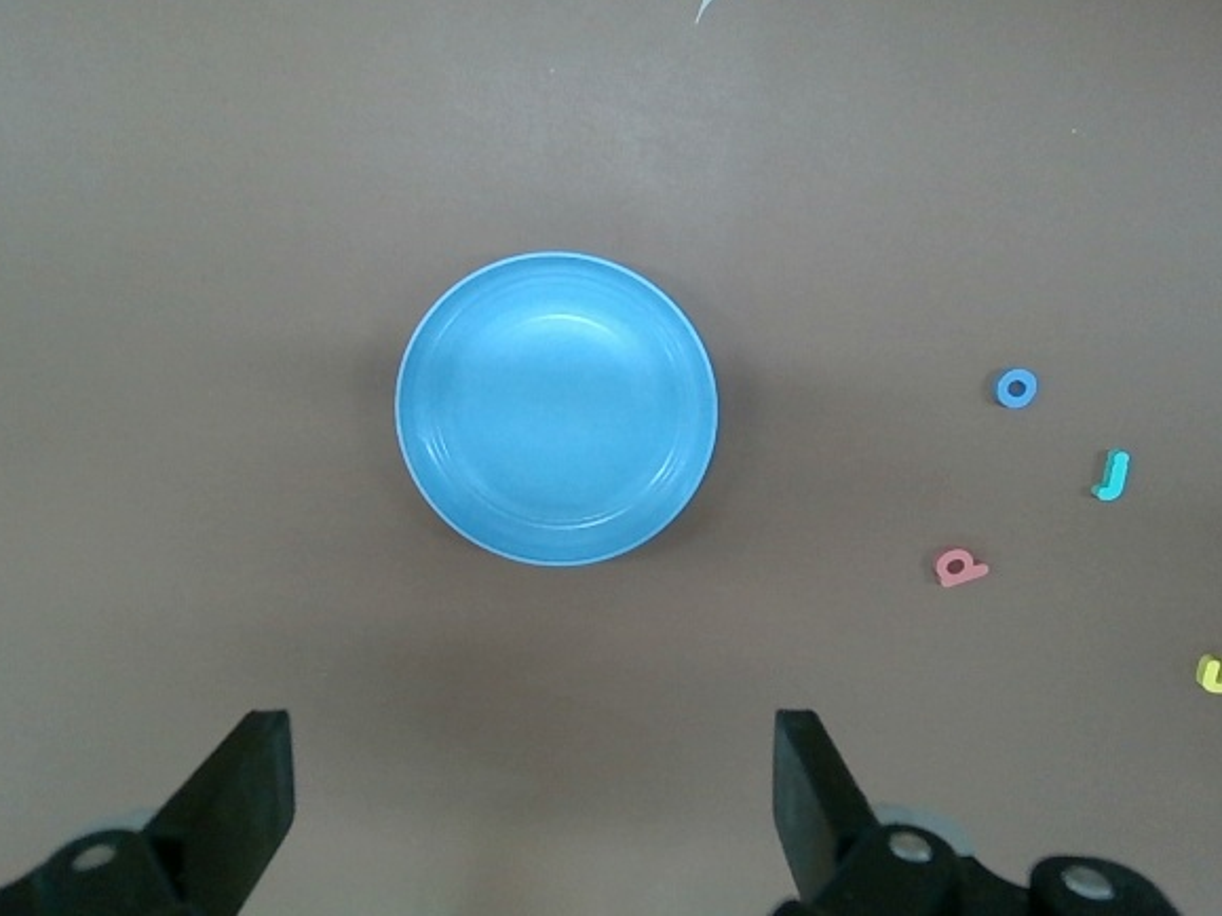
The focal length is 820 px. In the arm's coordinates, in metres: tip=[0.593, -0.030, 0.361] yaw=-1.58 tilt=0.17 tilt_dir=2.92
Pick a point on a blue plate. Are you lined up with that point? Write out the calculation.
Blue plate: at (554, 383)
Where the gripper would land: (590, 371)
Error right in the image ~ -0.024 m
Error up in the image ~ -0.007 m
Image right, in the arm's axes = (cos(yaw), sin(yaw)) = (cos(-1.58), sin(-1.58)) = (-0.009, -1.000)
Image up, in the arm's axes = (-sin(yaw), cos(yaw)) = (1.000, -0.009)
Move = error right * image right + error up * image up = -0.024 * (-0.009, -1.000) + (-0.007) * (1.000, -0.009) = (-0.007, 0.024) m
Target = tip + move = (0.593, -0.030) + (-0.007, 0.024) = (0.586, -0.006) m
Distance to move = sqrt((-0.007)**2 + 0.024**2) = 0.025 m
Lined up (within 0.02 m)? 0.025 >= 0.02, so no
